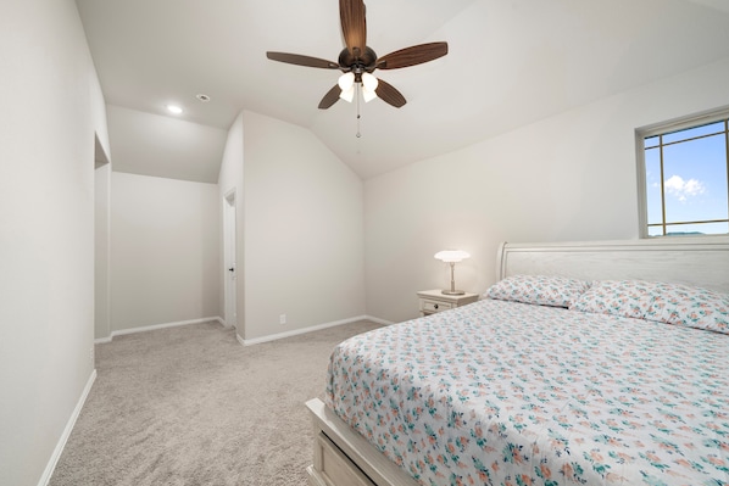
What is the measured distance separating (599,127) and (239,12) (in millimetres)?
3051

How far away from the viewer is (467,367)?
108cm

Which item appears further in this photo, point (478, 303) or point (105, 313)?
point (105, 313)

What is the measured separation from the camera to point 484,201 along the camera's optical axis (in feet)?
10.2

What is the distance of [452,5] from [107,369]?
4.46 metres

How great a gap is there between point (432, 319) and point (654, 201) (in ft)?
6.99

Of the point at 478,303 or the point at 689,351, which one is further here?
the point at 478,303

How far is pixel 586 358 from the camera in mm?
1146

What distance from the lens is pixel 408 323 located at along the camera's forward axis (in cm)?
170

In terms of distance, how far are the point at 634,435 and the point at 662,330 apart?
3.88ft

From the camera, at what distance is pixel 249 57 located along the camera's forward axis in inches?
105

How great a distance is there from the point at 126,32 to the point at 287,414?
3352mm

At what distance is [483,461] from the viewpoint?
30.0 inches

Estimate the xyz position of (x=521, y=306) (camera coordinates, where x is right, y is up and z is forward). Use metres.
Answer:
(1.20, -0.49, 2.12)

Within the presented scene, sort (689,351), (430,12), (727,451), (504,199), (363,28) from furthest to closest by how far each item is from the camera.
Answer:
1. (504,199)
2. (430,12)
3. (363,28)
4. (689,351)
5. (727,451)

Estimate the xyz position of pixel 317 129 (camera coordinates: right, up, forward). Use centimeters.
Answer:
(-66, 161, 399)

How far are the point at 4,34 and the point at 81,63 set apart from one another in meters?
1.41

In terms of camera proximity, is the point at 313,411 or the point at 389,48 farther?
the point at 389,48

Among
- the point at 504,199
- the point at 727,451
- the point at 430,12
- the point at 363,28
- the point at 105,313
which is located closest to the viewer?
the point at 727,451

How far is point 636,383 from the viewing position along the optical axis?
0.94 m

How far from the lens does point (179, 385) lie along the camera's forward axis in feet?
7.94

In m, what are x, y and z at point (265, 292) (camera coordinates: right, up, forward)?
(-1.27, -0.64, 3.56)

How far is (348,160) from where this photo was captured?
4.38m
